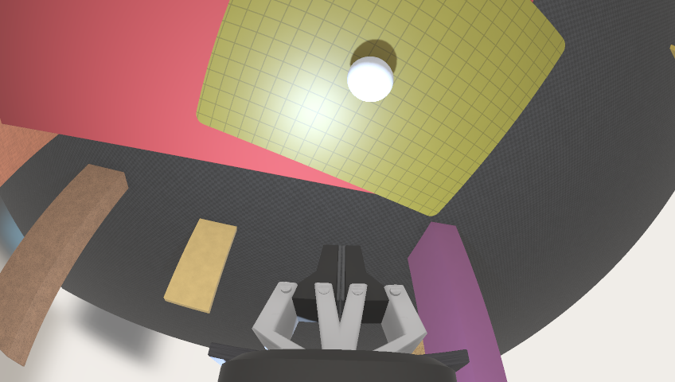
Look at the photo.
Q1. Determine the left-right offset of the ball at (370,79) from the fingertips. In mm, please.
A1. Right 28 mm.

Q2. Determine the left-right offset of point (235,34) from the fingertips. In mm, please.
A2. Left 143 mm.

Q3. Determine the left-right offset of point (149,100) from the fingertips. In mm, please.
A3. Left 310 mm.

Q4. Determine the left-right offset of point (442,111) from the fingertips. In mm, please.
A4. Right 141 mm.

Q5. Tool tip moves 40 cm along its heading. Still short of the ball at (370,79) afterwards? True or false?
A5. False.

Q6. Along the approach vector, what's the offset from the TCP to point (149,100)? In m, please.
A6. Approx. 0.27 m.

